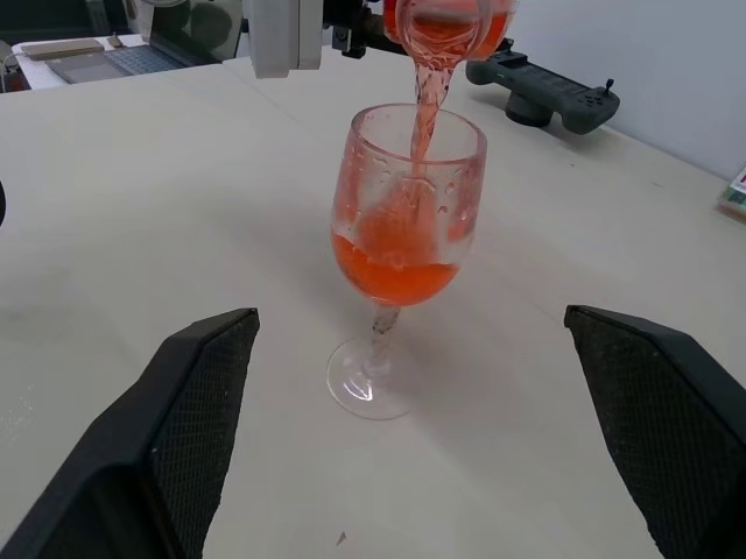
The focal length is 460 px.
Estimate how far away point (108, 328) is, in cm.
31.1
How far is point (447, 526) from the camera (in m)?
0.237
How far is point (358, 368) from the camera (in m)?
0.307
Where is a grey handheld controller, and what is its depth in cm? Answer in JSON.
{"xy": [542, 93], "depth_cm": 59.3}
